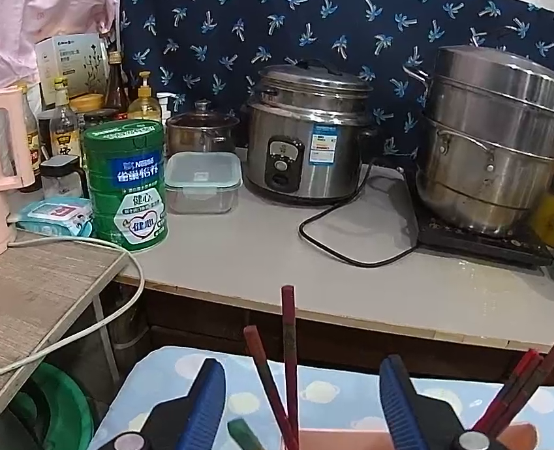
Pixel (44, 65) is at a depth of 79.7 cm.
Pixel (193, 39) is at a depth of 98.0 cm.
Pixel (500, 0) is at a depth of 75.3 cm.
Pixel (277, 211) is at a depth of 77.2 cm.
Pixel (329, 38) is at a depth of 89.7 cm.
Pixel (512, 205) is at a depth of 61.4 cm.
